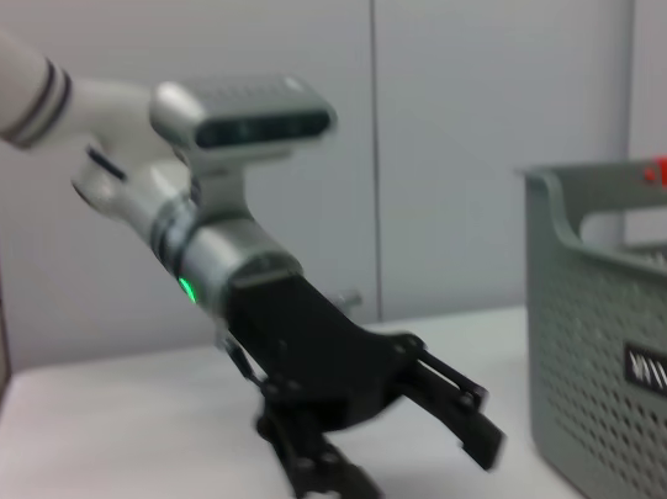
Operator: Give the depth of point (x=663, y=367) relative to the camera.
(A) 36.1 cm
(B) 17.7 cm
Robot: (A)
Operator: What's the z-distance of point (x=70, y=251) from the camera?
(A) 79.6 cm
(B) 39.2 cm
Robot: (A)
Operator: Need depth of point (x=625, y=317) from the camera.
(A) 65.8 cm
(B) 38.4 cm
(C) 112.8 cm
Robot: (B)
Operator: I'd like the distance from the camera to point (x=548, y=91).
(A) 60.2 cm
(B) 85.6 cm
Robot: (B)
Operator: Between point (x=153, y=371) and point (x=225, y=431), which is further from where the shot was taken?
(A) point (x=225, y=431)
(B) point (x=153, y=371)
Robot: (B)
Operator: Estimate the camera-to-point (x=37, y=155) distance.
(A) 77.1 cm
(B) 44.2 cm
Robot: (A)
